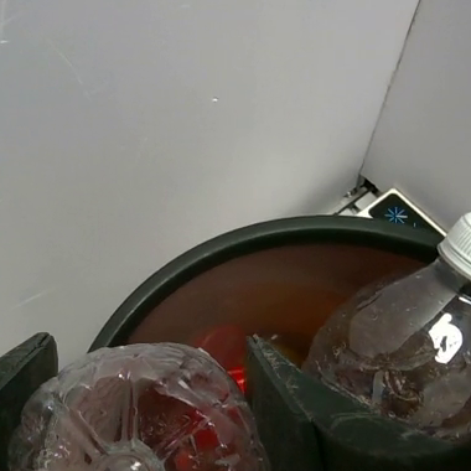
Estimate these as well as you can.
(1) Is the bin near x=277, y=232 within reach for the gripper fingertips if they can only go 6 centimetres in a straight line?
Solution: No
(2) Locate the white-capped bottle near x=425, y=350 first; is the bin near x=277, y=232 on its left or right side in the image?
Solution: Left
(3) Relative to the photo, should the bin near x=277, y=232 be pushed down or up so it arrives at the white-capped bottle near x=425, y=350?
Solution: Down
